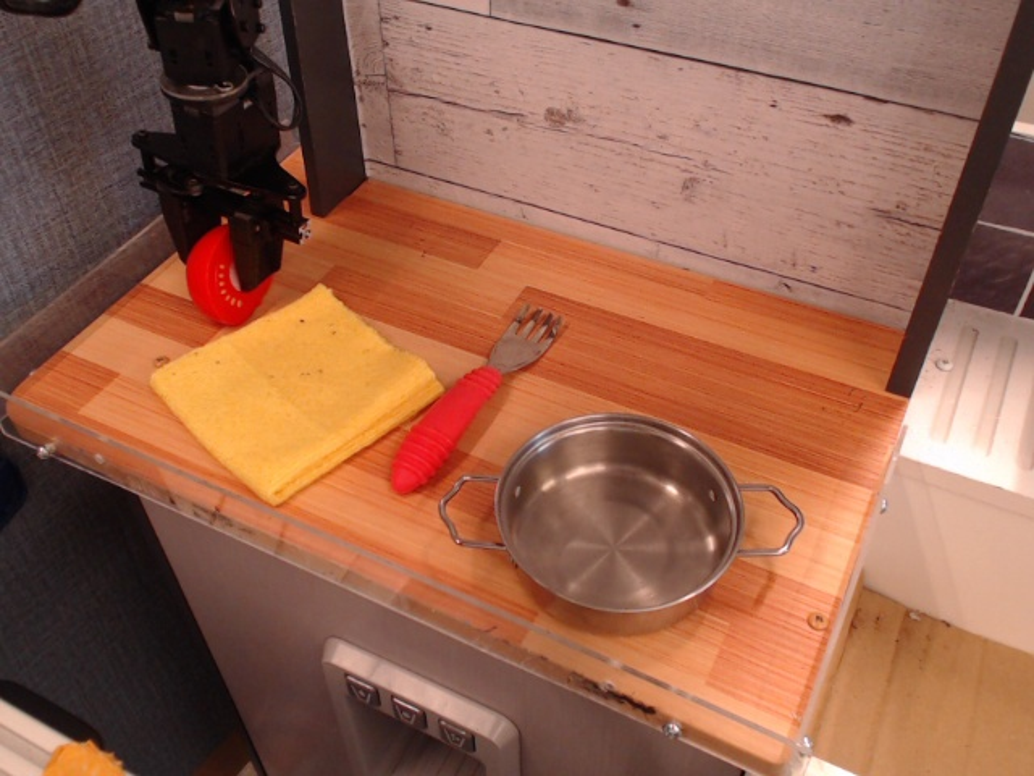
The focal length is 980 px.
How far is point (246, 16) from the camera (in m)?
0.448
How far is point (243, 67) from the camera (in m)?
0.477
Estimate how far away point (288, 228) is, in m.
0.490
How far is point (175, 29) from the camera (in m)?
0.435
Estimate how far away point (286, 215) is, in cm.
49.4
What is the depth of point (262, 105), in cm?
48.7
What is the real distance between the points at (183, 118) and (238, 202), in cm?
4.9
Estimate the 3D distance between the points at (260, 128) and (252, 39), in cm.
4.5
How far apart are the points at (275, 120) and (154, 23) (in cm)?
7.5
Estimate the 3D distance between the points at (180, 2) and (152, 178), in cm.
10.5
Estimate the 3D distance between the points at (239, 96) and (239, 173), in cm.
4.1
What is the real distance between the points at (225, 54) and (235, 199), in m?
0.079
